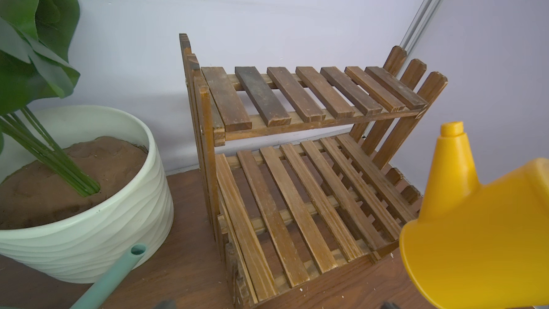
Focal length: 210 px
hand lateral shift for the white ribbed pot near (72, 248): left by 8.8 inches
the white ribbed pot approach depth from the jaw tips: 4.5 inches
